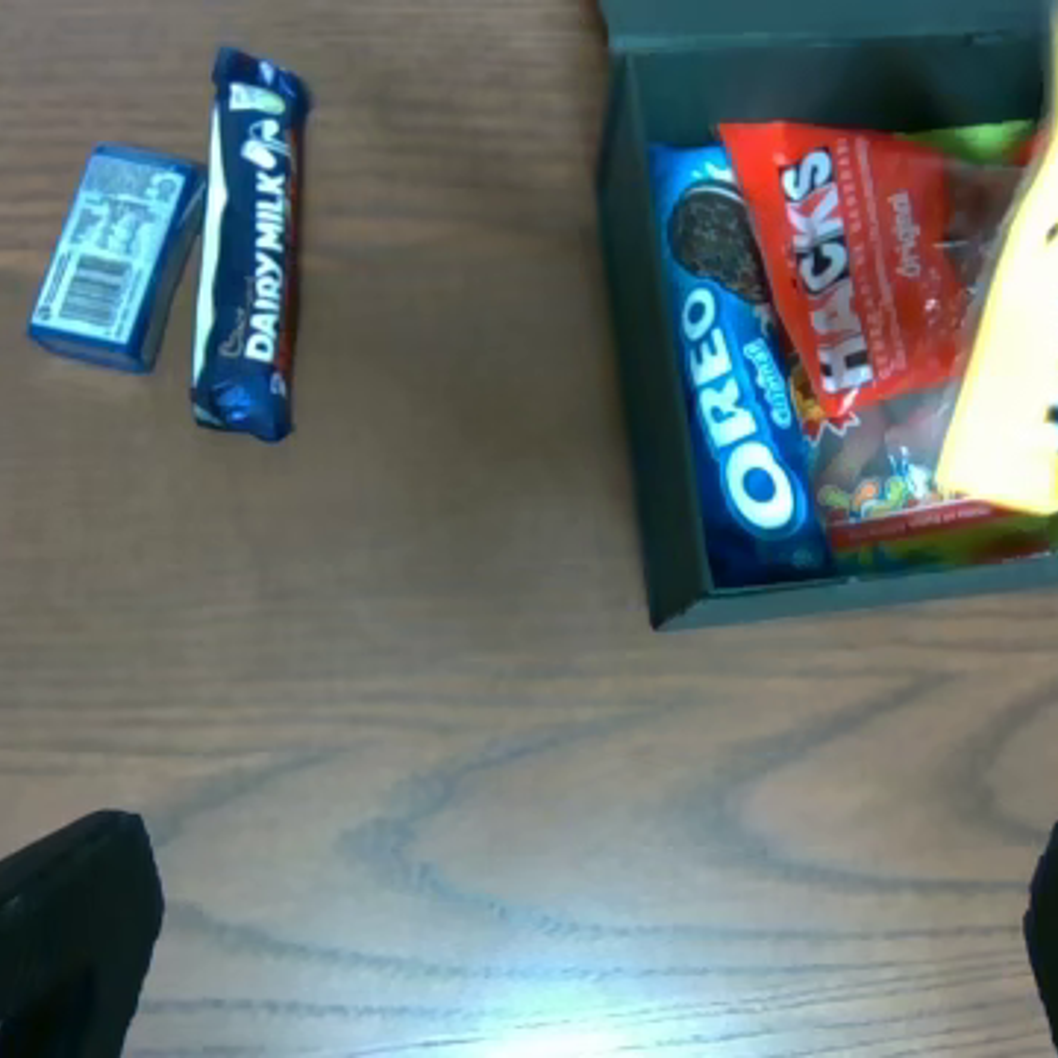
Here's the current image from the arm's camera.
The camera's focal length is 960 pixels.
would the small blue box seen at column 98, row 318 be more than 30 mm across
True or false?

true

